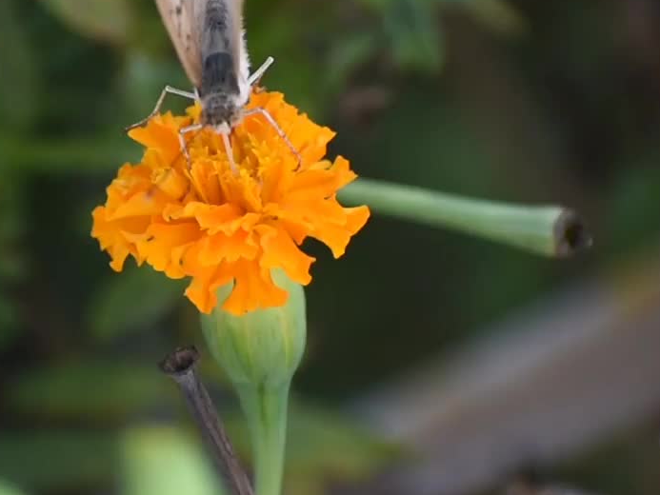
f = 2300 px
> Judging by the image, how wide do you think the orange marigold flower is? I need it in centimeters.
4.2
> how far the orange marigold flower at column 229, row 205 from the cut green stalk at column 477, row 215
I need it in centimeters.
4.1
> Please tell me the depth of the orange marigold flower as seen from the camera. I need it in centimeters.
36.3
